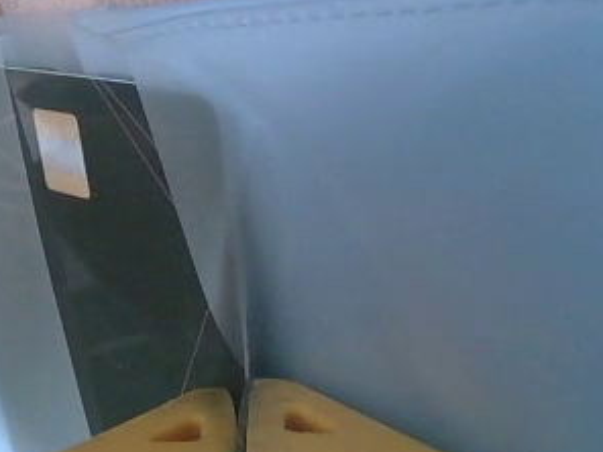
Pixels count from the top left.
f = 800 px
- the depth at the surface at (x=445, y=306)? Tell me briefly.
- I'd estimate 8.0 centimeters.
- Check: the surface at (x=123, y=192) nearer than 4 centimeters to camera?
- no
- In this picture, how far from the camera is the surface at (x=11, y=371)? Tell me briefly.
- Maybe 13.7 centimeters.
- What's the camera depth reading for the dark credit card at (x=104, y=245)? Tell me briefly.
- The dark credit card at (x=104, y=245) sits about 10.8 centimeters away.
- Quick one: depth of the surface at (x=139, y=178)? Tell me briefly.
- 9.9 centimeters or so.
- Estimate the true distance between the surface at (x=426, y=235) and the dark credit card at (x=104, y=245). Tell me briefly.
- Looks like 4.9 centimeters.
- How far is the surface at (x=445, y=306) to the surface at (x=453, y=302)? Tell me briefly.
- About 0.1 centimeters.
